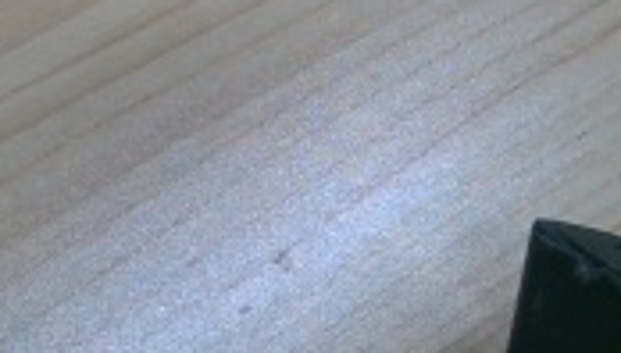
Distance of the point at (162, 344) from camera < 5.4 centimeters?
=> no
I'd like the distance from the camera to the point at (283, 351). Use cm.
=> 10.2 centimeters
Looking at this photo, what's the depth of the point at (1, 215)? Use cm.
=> 10.5 centimeters
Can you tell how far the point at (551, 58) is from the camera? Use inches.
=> 5.5 inches
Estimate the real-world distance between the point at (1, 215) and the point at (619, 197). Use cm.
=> 9.1 centimeters
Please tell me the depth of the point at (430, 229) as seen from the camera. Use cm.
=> 11.7 centimeters
